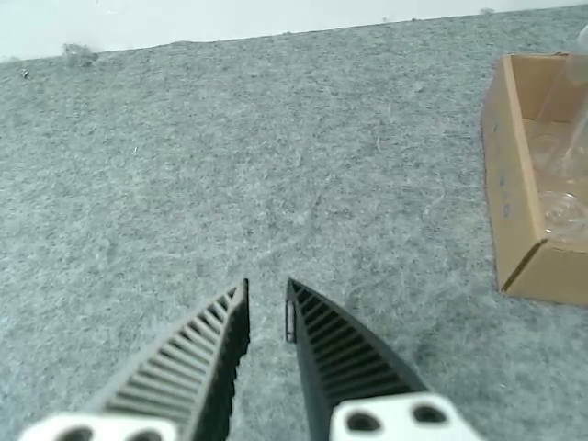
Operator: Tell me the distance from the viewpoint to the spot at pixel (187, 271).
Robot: approximately 26.9cm
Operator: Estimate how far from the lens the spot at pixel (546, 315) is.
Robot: approximately 22.7cm
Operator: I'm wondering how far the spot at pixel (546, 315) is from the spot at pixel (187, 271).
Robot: approximately 21.2cm
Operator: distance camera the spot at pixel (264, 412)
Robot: approximately 20.9cm
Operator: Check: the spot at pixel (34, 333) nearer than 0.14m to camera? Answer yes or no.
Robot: no
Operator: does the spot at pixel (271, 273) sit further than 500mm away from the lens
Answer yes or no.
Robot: no
